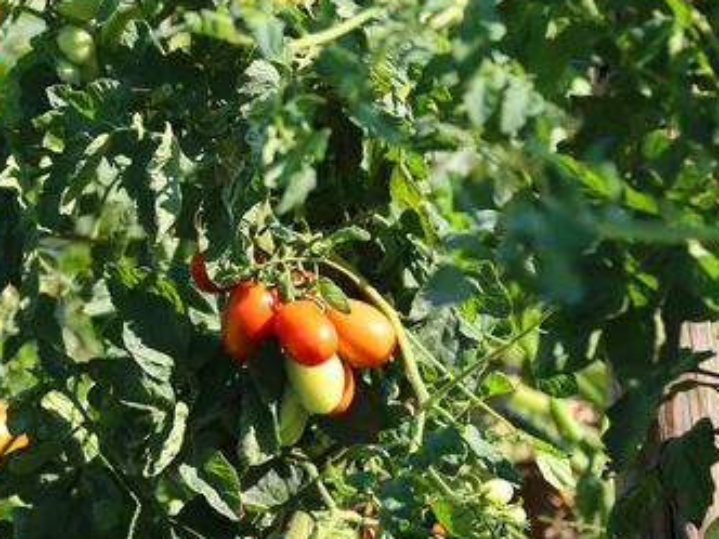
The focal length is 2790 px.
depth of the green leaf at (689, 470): 1.47 meters
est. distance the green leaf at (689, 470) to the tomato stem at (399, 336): 0.25 meters
